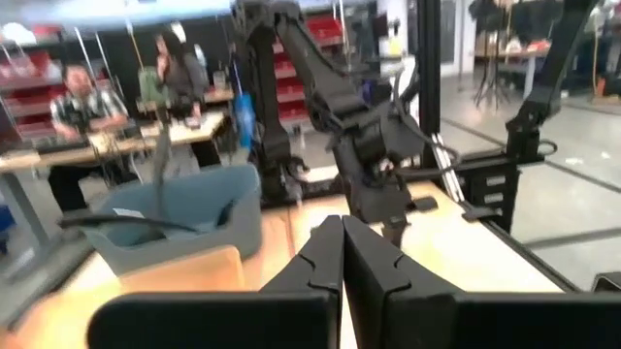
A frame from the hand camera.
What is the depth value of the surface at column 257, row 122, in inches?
It's roughly 25.0 inches from the lens.
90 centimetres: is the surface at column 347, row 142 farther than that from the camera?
no
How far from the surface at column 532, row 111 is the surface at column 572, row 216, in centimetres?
They're about 183.9 centimetres apart.
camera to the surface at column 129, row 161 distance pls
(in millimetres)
Its depth is about 2183 millimetres.
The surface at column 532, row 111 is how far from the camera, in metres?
I'd say 0.701 metres.
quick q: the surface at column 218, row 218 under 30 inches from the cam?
yes
